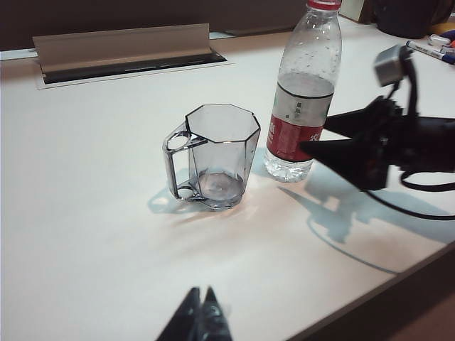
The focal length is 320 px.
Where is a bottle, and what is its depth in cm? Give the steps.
Pixel: (311, 56)
Opposite edges: (277, 83), (331, 95)
Span in pixels = √((331 − 277)² + (95 − 83)²) = 55 px
Real span ≈ 6.4 cm
Depth = focal length × real span / span in pixels = 320 × 6.4 / 55 = 37.2 cm
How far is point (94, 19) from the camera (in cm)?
67.7
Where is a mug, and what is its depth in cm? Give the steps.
Pixel: (220, 133)
Opposite edges: (194, 201), (220, 104)
Span in pixels = √((220 − 194)² + (201 − 104)²) = 100 px
Real span ≈ 11.8 cm
Depth = focal length × real span / span in pixels = 320 × 11.8 / 100 = 37.8 cm
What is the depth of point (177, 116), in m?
0.546
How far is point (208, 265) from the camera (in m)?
0.329
